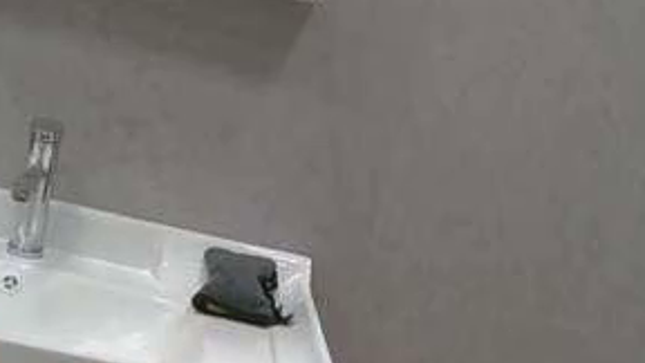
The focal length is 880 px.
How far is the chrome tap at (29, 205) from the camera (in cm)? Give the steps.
True size ~ 19.6 cm
Edge pixels: (22, 257), (43, 119)
Size in the image = sqrt((43 - 22)**2 + (257 - 119)**2) = 140 px
Distance from the camera = focal length * true size / size in the image = 880 * 19.6 / 140 = 123.2 cm
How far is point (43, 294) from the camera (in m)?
1.184
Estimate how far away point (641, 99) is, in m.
1.337
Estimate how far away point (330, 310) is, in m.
1.360
